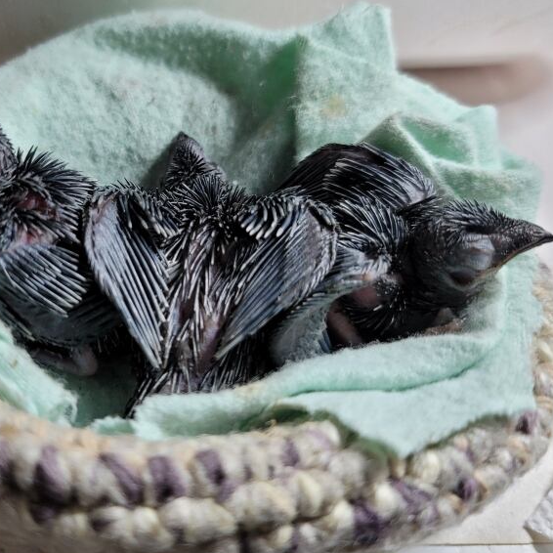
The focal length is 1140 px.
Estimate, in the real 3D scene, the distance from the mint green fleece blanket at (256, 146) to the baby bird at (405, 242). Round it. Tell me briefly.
I get 5 centimeters.
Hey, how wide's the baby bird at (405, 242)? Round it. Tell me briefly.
4 centimeters wide.
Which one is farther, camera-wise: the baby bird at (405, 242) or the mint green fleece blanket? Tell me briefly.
Looks like the mint green fleece blanket.
